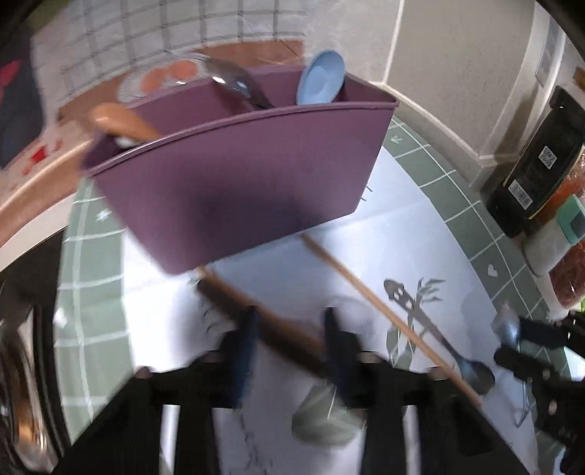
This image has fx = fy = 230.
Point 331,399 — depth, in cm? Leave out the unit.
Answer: 11.9
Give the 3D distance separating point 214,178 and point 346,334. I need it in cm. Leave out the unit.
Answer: 9.6
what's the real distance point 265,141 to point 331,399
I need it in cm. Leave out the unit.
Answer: 15.3
